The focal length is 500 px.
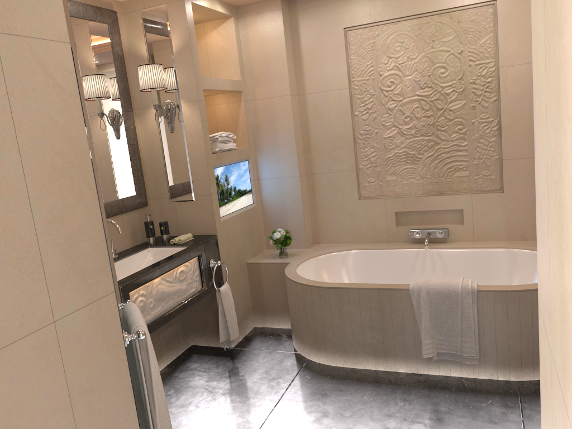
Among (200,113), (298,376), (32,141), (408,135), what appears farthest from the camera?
(408,135)

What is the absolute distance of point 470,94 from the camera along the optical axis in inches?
140

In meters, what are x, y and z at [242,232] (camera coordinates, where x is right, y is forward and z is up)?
(-0.33, 3.83, -0.14)

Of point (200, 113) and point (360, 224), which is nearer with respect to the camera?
point (200, 113)

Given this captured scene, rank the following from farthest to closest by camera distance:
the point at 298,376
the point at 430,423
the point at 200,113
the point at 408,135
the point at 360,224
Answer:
1. the point at 360,224
2. the point at 408,135
3. the point at 200,113
4. the point at 298,376
5. the point at 430,423

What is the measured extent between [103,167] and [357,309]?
5.97 feet

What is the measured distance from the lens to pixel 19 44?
1.07 m

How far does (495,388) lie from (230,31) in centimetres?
307

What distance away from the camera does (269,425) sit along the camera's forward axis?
262 cm

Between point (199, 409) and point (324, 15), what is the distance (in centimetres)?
291

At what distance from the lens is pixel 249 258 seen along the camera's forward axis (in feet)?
12.8

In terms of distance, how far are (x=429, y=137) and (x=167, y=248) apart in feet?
6.81

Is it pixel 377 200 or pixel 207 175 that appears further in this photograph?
pixel 377 200

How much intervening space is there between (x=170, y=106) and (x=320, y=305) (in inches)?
65.7

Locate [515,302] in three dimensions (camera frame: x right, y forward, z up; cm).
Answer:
(125, 269, -48)

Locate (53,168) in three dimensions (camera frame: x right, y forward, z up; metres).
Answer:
(-0.54, 1.14, 0.11)

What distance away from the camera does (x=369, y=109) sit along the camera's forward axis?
3832mm

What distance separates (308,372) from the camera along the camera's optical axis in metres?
3.14

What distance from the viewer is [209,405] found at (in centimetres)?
288

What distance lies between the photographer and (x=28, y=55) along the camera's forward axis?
3.58 ft

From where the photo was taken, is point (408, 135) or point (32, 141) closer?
point (32, 141)

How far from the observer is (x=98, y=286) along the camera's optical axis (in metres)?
1.26

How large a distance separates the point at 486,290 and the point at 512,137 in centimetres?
131
